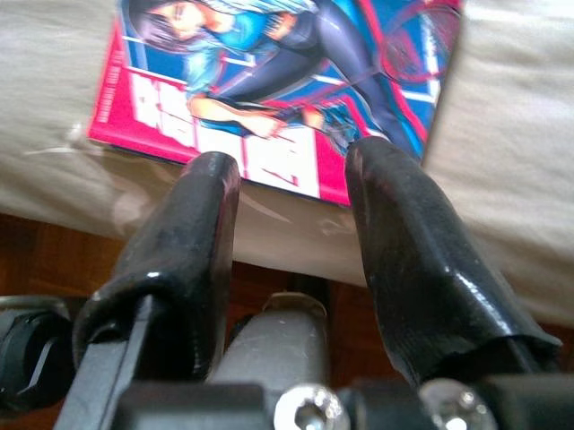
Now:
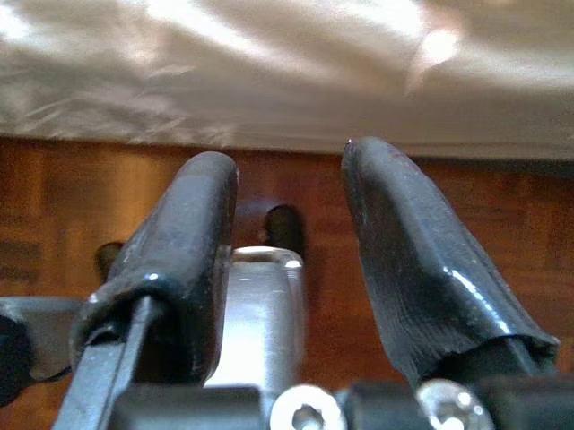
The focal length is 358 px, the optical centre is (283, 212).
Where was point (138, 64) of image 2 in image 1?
out of view
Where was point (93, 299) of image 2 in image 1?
on the gripper
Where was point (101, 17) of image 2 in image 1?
out of view
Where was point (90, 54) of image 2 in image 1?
out of view
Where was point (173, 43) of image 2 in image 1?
out of view
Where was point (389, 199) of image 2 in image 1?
on the gripper
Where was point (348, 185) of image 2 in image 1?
on the gripper
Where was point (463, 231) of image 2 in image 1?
on the gripper
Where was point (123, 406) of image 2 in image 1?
on the gripper
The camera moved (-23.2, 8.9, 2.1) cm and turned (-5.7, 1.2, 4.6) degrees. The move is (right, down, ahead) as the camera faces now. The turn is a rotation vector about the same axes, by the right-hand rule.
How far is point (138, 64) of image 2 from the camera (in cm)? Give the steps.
In image 1: out of view, so can't triangulate
Depth by eye ≈ 26.4 cm
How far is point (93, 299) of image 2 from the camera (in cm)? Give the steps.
In image 1: it moves with the camera, so can't triangulate
Depth by eye ≈ 6.5 cm
